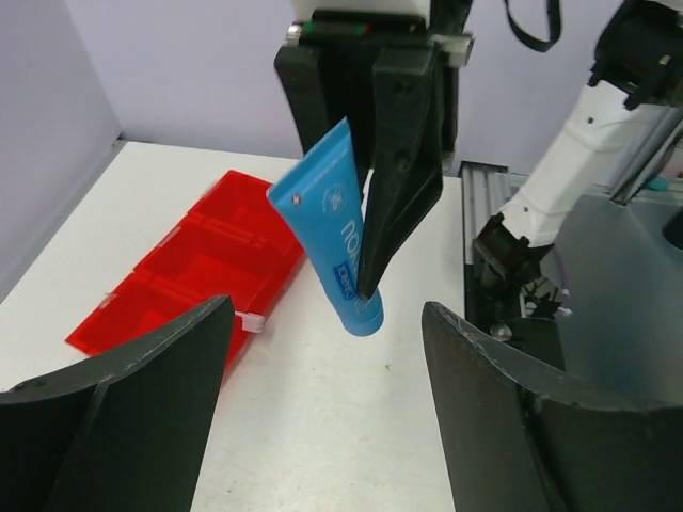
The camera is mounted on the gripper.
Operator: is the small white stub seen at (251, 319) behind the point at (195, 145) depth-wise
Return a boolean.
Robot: False
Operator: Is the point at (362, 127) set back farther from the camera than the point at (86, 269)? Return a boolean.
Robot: False
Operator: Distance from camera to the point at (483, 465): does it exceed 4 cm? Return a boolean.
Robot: True
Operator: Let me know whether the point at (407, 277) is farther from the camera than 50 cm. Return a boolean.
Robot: True
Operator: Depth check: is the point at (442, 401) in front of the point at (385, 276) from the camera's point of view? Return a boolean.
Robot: True
